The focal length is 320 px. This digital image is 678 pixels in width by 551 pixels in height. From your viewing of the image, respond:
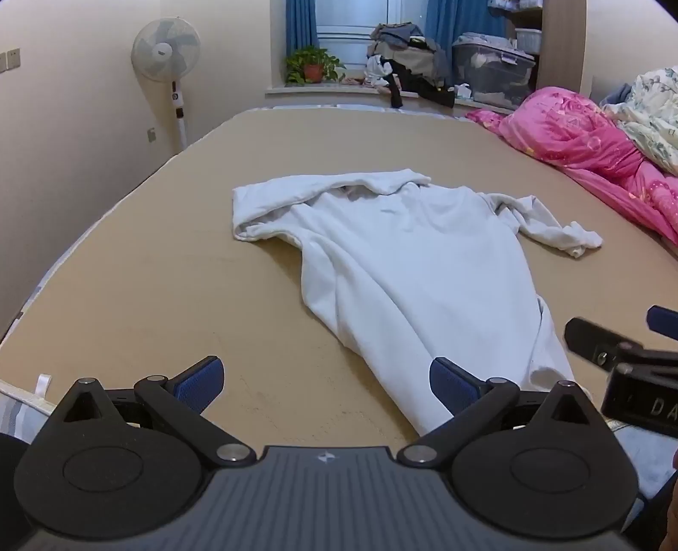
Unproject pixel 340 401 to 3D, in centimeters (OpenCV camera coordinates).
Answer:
(0.2, 10.8, 26.1)

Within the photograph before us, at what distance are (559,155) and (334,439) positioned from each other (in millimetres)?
1188

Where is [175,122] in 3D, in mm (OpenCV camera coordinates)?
(-1079, -1028, 1759)

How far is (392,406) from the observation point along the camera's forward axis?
25.8 centimetres

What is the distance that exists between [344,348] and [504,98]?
229.8cm

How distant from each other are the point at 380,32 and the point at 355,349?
235.3 cm

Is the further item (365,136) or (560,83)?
(560,83)

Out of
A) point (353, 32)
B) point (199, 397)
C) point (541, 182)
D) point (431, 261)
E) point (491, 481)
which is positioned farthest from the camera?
point (353, 32)

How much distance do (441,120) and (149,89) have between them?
175.2 centimetres

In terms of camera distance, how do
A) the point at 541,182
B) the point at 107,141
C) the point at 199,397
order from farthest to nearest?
the point at 107,141, the point at 541,182, the point at 199,397

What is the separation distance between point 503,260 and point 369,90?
185.5 centimetres

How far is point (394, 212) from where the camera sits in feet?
1.714

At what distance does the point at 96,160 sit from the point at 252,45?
46.62 inches

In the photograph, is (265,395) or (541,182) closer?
(265,395)

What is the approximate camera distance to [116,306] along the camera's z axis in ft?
1.106

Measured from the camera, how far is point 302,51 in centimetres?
192.3

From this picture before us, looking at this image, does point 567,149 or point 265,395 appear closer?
point 265,395

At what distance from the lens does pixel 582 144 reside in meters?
0.820

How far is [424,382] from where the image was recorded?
244 mm

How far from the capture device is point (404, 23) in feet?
5.682

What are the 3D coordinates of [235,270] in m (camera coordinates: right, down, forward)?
(-0.135, -0.007, 0.402)

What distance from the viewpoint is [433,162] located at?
31.21 inches

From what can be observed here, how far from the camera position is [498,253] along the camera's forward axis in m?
0.425
